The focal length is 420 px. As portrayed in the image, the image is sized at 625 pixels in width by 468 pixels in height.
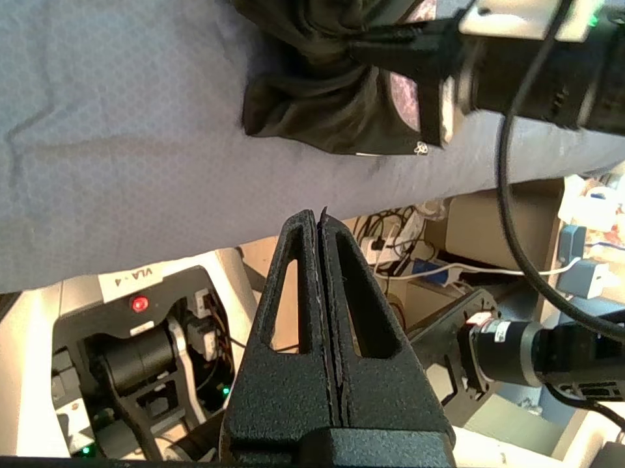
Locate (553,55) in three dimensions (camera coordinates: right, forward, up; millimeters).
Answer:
(141, 260, 105)

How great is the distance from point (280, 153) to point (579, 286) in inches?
49.17

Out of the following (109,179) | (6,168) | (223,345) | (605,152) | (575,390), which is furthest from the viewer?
(605,152)

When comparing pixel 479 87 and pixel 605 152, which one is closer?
pixel 479 87

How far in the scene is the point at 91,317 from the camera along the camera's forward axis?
2.037ft

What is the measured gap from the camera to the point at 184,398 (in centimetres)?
78.9

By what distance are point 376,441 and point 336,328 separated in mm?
27

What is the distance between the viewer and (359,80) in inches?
13.69

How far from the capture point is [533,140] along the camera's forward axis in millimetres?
766

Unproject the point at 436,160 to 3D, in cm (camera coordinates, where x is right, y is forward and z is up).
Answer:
(16.3, 57.8, 9.8)

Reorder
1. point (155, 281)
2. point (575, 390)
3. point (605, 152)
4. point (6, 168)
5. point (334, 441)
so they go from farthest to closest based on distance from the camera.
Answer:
point (605, 152)
point (155, 281)
point (575, 390)
point (6, 168)
point (334, 441)

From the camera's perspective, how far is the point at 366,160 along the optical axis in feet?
1.552

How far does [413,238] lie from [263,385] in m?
1.584

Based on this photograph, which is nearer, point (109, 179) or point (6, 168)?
point (6, 168)

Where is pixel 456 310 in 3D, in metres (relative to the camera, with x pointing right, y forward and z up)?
(0.196, 0.597, -0.105)

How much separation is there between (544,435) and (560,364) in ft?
2.287

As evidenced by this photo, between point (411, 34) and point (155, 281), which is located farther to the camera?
point (155, 281)

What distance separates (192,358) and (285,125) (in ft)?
2.077

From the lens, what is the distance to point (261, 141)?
36.0 centimetres

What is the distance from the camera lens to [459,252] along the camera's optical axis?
158.1 cm

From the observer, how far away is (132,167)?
28.8 centimetres

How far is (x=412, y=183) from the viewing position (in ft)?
1.866
